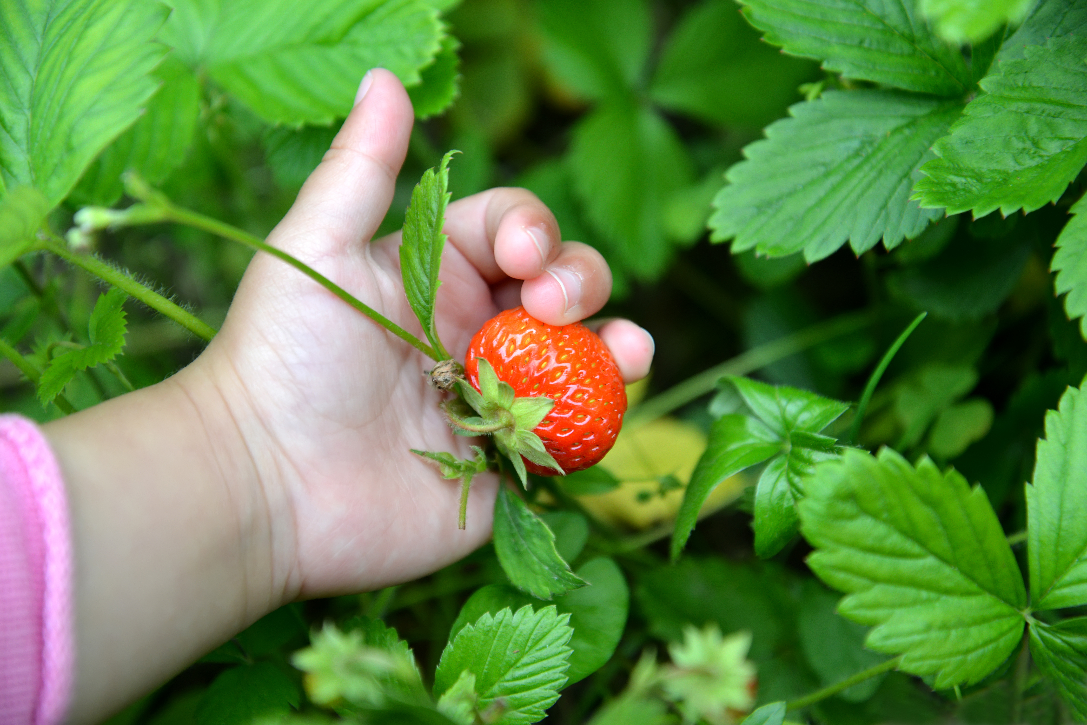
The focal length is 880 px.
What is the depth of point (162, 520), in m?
0.134
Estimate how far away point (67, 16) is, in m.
0.147
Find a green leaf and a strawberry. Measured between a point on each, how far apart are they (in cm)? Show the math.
Green leaf: pixel (834, 175), depth: about 16.5 cm
Strawberry: pixel (546, 392), depth: about 14.7 cm
Offset in the image plane: about 6.7 cm
Depth offset = 16.5 - 14.7 = 1.8 cm
Total distance = sqrt(offset in the image plane^2 + depth offset^2) = sqrt(6.7^2 + 1.8^2) = 6.9 cm
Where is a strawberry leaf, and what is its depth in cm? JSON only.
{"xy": [916, 564], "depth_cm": 12.8}
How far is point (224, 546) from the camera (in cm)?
14.0
